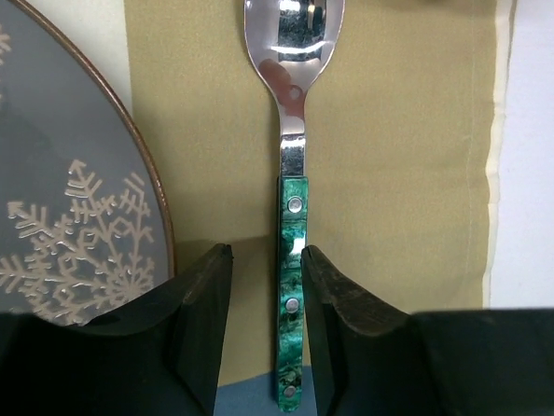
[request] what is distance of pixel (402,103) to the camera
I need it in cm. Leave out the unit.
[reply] 17.7
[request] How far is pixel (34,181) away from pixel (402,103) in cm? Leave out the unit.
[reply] 16.0
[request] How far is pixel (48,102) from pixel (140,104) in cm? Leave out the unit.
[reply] 3.0
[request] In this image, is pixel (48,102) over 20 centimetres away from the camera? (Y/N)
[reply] N.
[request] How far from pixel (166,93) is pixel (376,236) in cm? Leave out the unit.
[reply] 11.7
